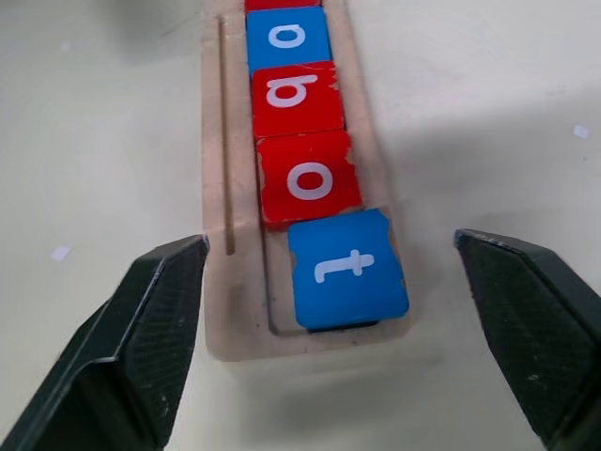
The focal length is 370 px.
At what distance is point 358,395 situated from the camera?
0.10 m

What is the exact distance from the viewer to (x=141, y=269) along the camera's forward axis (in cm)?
7.2

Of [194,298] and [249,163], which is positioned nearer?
[194,298]

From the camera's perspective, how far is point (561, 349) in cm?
6.3

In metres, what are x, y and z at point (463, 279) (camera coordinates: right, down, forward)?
(0.050, 0.016, 0.109)

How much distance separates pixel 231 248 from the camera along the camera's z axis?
119mm

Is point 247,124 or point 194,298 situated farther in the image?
point 247,124

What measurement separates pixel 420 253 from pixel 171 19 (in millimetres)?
146

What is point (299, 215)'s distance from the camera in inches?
4.54

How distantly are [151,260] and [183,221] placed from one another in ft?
0.17

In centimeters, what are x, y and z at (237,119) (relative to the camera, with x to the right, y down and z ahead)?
(-2.2, -3.9, 13.6)

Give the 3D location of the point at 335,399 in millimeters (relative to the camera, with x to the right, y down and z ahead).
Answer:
(11, 48, 101)

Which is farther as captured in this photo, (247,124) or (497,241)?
(247,124)

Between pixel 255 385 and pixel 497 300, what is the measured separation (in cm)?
6.7

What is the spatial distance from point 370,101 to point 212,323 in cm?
9.6

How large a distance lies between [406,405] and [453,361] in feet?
0.06

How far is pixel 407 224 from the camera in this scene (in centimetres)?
11.8

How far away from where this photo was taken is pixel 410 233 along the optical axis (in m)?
0.12

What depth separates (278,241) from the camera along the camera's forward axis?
118 mm

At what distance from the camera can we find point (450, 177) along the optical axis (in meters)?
0.12
